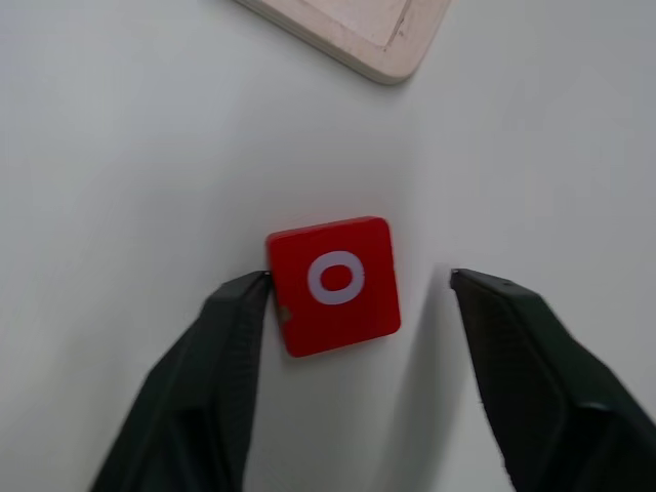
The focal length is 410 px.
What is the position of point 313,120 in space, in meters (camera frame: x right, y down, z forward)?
(-0.002, -0.031, 0.101)

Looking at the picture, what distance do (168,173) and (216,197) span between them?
1.3 centimetres

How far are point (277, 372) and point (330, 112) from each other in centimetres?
6.8

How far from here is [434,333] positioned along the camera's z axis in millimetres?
114

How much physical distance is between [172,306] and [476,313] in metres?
0.073

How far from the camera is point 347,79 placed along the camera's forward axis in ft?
0.331

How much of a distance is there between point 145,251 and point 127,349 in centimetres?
2.5

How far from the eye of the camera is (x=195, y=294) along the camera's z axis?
0.101 meters

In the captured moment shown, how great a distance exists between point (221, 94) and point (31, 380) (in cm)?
8.3

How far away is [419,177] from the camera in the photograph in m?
0.108

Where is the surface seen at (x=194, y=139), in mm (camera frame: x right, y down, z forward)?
(-31, -26, 97)

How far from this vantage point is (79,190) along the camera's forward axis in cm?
9.3

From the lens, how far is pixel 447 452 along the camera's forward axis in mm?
121

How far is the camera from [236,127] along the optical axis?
3.90 inches

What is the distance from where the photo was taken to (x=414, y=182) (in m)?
0.108

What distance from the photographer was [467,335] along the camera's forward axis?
100 mm

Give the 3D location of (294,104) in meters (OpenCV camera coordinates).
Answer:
(-0.007, -0.035, 0.099)
